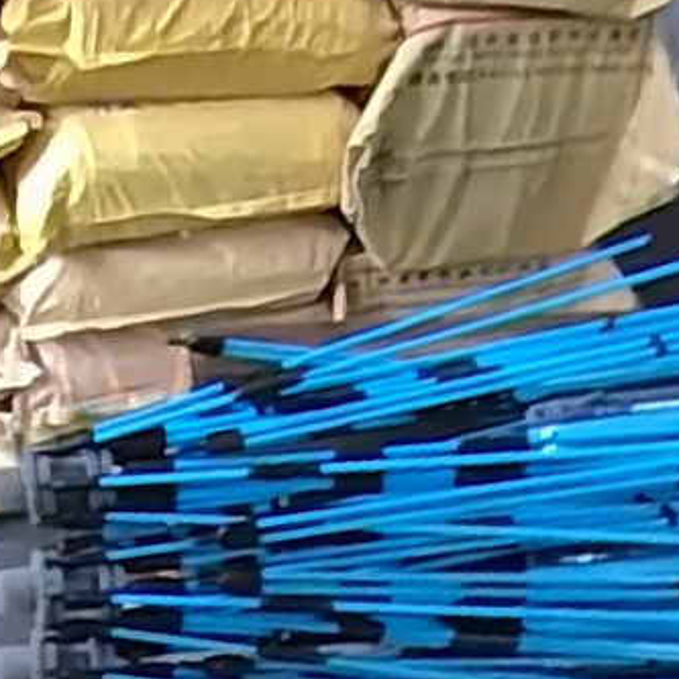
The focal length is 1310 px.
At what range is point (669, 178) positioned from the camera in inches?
62.75

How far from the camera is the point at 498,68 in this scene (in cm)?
146.2

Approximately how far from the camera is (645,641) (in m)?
0.433

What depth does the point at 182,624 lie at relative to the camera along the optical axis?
1.290 ft

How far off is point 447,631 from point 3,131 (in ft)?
3.483

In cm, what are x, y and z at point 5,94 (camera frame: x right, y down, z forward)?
(-34.5, -25.4, 132.8)

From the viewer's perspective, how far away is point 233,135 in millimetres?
1436

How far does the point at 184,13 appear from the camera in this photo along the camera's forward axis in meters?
1.354

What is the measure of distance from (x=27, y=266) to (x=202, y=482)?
1075mm

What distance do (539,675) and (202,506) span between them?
12.2 cm

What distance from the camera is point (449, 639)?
0.414m

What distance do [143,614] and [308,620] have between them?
5.0 centimetres

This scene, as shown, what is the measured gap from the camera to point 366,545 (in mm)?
398

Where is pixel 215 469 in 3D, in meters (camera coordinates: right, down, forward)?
(-0.037, 0.039, 0.387)

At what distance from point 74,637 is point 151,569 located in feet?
0.116

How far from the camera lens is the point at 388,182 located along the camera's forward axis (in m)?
1.484

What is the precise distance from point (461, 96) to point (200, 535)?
3.744 feet

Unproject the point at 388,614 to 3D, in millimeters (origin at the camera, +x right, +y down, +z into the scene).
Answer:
(14, 84, 406)
